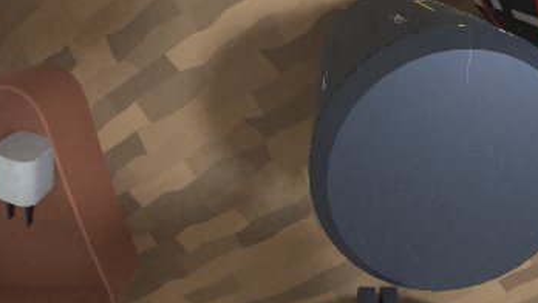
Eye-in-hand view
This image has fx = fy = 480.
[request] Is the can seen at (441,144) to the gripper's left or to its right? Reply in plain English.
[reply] Relative to the end effector, the can seen at (441,144) falls on the right.
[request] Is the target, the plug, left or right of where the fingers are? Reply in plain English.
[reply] For alignment with the plug, the direction of travel is left.
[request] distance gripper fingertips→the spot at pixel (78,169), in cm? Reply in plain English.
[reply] Straight-line range from the fingertips to the spot at pixel (78,169): 15.9 centimetres.
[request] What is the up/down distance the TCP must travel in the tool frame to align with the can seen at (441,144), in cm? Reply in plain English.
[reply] To line the gripper up with the can seen at (441,144) in its own frame, it must move 4.5 centimetres up.
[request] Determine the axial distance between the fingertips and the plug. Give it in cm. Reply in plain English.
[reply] Moving straight along its axis, the tool tip reaches the level of the plug after 8.4 centimetres.
